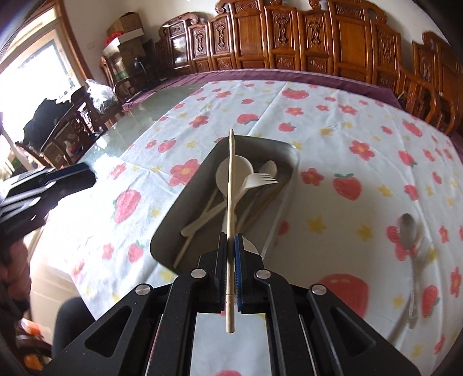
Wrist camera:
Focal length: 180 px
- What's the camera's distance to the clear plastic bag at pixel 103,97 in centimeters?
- I'd estimate 123.7 cm.
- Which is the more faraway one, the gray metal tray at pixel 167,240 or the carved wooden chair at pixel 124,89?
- The carved wooden chair.
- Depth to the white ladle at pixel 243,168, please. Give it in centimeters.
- That's 24.3 cm.
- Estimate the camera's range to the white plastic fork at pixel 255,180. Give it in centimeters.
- Close to 22.8 cm.
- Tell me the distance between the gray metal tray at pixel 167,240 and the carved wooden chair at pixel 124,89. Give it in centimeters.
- ~171.2 cm
